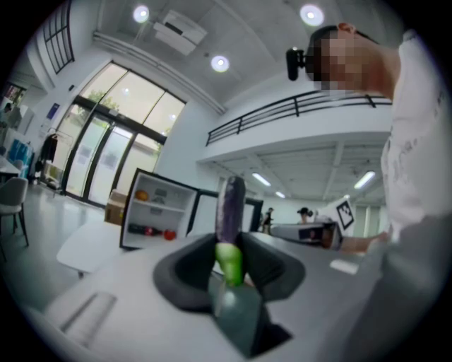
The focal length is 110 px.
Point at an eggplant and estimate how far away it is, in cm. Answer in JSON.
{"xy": [227, 250], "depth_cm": 9.1}
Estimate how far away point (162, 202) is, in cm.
72.4
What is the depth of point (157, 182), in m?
0.710
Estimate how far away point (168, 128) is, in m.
3.182
